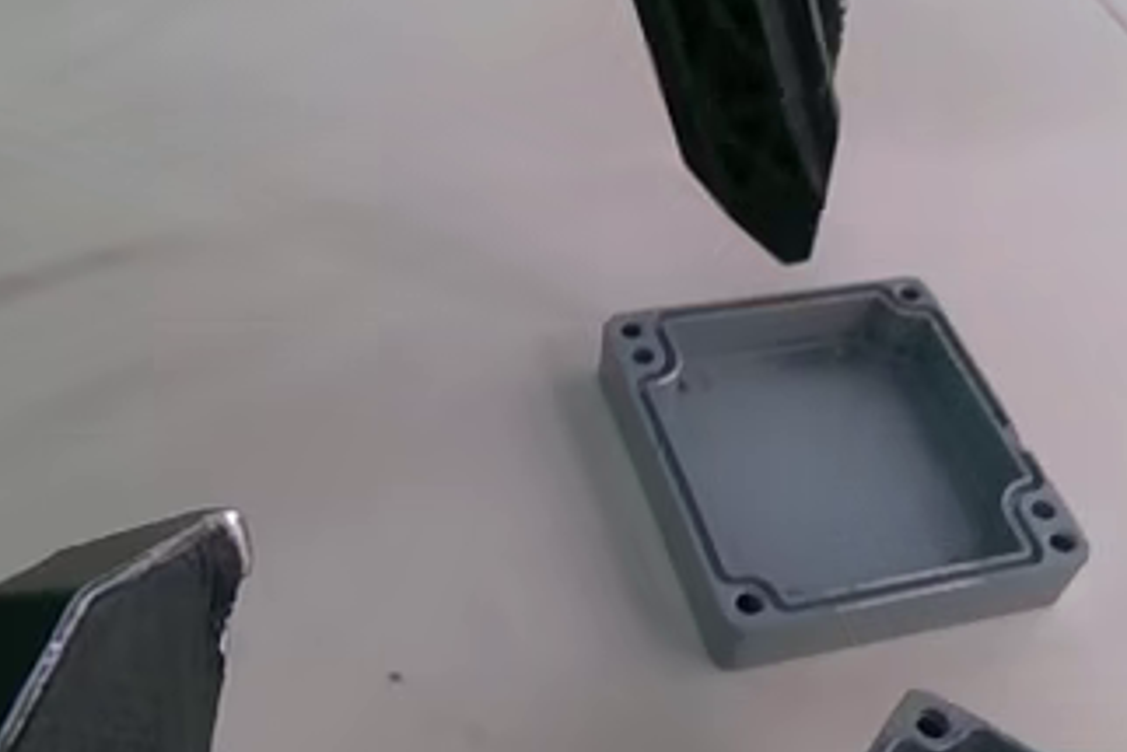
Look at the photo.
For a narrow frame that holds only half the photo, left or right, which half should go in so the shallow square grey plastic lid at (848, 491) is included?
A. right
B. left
A.
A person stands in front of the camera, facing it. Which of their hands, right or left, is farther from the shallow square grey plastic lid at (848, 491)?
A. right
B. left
A.
